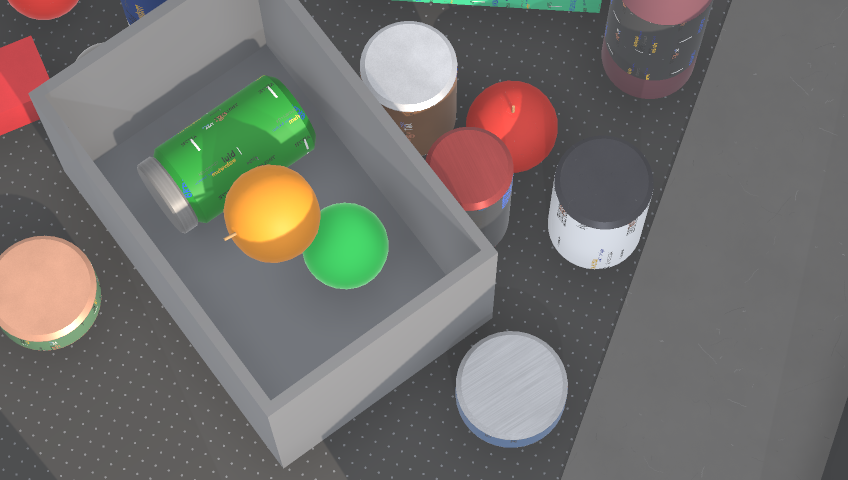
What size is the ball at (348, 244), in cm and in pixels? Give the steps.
True size ≈ 6.5 cm
Opposite edges: (332, 286), (364, 207)
Size in the image = √((364 − 332)² + (286 − 207)²) = 85 px
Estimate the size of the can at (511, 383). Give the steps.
True size ≈ 8.8 cm
Opposite edges: (499, 445), (522, 332)
Size in the image = √((522 − 499)² + (445 − 332)²) = 115 px
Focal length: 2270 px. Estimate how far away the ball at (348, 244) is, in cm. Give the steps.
Distance = focal length × true size ÷ size in the image = 2270 × 6.5 ÷ 85 = 173.6 cm
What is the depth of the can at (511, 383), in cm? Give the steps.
Distance = focal length × true size ÷ size in the image = 2270 × 8.8 ÷ 115 = 173.7 cm
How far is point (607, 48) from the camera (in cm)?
179.3
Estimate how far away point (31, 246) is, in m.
1.752
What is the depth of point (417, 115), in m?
1.718
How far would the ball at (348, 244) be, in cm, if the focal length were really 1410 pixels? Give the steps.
Distance = focal length × true size ÷ size in the image = 1410 × 6.5 ÷ 85 = 107.8 cm
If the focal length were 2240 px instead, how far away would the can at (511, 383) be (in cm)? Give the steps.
Distance = focal length × true size ÷ size in the image = 2240 × 8.8 ÷ 115 = 171.4 cm
